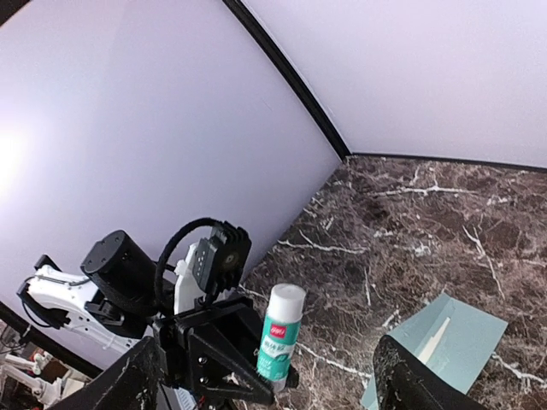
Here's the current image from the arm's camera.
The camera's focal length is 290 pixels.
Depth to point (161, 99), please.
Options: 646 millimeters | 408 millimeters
646 millimeters

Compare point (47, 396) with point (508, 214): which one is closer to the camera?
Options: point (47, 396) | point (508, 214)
point (508, 214)

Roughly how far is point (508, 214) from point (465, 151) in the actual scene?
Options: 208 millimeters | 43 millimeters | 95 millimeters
208 millimeters

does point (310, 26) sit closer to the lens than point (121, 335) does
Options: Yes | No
No

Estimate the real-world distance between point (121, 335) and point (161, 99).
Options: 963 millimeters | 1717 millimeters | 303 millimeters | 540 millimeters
540 millimeters

